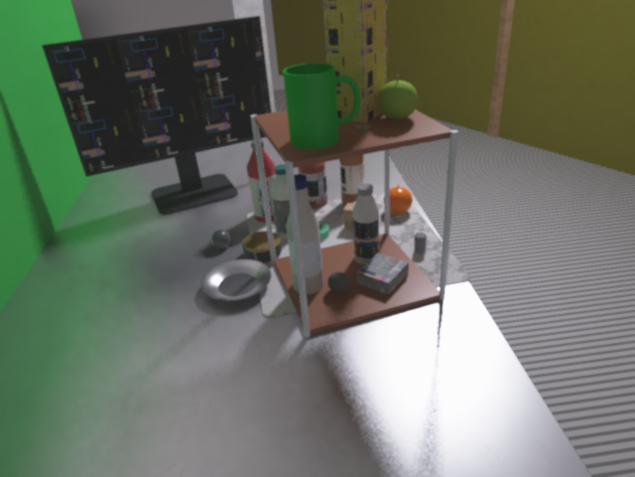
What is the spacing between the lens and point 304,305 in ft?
2.745

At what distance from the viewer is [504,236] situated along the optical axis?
256.7 cm

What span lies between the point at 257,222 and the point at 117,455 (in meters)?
0.657

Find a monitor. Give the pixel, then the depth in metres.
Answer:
[164,100], 1.263 metres

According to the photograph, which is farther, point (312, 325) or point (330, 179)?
point (330, 179)

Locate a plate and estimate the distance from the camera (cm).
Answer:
(236,279), 103.0 cm

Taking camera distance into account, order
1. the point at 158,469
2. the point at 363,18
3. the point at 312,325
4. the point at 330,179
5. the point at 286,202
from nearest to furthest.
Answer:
the point at 158,469, the point at 363,18, the point at 312,325, the point at 286,202, the point at 330,179

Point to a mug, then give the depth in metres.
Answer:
(316, 104), 0.714 metres

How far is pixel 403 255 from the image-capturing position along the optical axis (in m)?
1.051

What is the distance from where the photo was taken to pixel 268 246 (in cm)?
107.1

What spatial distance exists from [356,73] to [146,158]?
2.378ft

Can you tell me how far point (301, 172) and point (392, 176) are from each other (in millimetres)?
312

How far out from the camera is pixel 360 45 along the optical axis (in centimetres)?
77.0

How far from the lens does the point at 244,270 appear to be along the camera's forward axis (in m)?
1.050

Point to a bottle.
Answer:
[365,225]

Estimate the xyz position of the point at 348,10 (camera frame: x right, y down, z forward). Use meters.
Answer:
(0.047, -0.344, 0.755)

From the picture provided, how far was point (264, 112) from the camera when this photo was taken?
1389 mm

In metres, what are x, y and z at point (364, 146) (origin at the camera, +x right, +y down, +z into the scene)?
(0.070, -0.136, 0.742)

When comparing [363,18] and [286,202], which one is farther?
[286,202]

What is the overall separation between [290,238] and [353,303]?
170mm

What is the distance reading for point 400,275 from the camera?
0.964m
